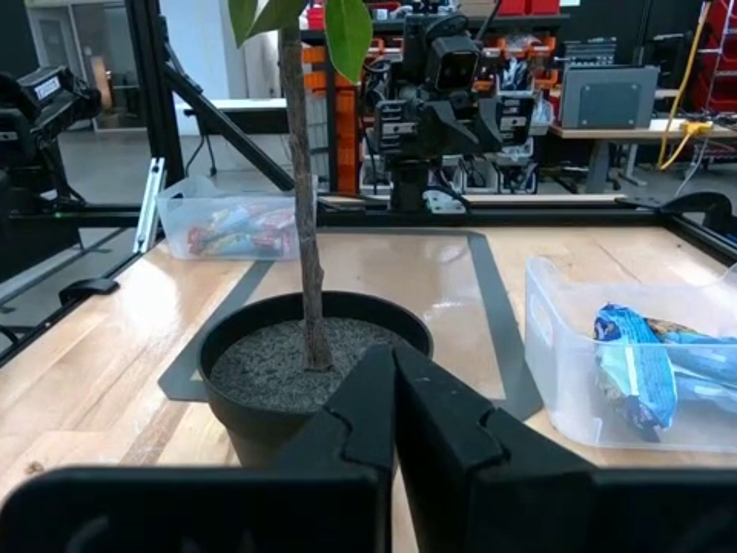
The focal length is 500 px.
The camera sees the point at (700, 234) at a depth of 25.1 inches.
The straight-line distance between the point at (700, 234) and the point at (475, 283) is 12.3 inches.
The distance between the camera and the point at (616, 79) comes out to 80.2 inches.
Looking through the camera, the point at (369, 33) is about 6.6 inches away.
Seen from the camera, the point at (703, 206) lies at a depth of 27.5 inches.
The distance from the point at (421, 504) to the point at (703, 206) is 30.4 inches.
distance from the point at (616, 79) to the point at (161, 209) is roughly 79.6 inches
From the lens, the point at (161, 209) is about 24.2 inches away.
